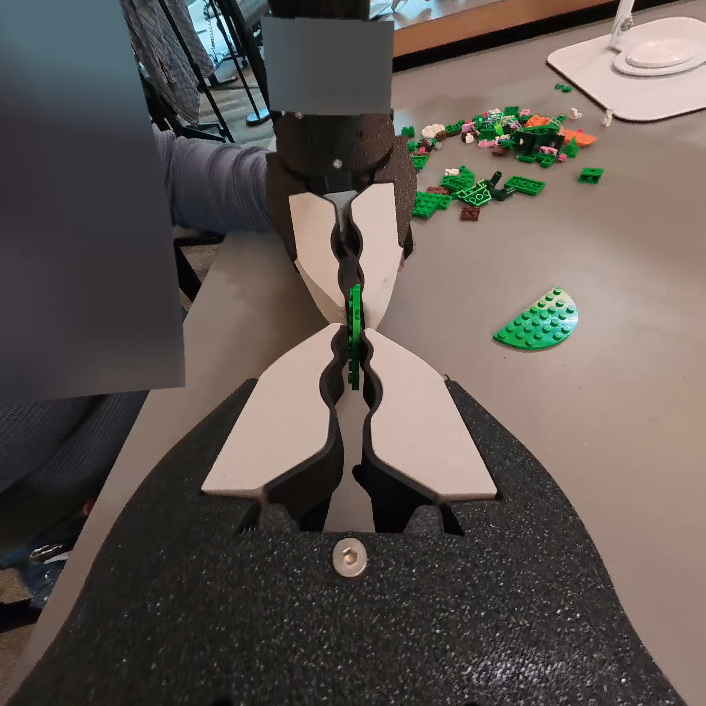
Is the spot at column 427, row 213 nearer to the camera than the spot at column 168, row 76, or the other way round?
Closer: the spot at column 427, row 213

Is the spot at column 589, row 503 nearer to the camera than the spot at column 630, row 293, or the other way round?
Closer: the spot at column 589, row 503

Is the spot at column 44, row 513 nearer to the camera than the spot at column 474, row 471, or the other way round?
Closer: the spot at column 474, row 471

So how far away from us is the spot at column 456, row 158 in this picture in metres? Round it.
Around 0.34 meters.

In the actual world, the spot at column 589, row 503 is how far from the spot at column 630, row 293 in metres? Round it.
It comes to 0.15 meters.

need distance the spot at column 427, row 213 to the spot at column 456, row 158
Give it in metres. Round it.
Around 0.11 meters, point to point.

Kindly provide the distance between the spot at column 168, row 76 and the spot at column 474, row 471. Give it in metres. Round it.
roughly 2.67 meters

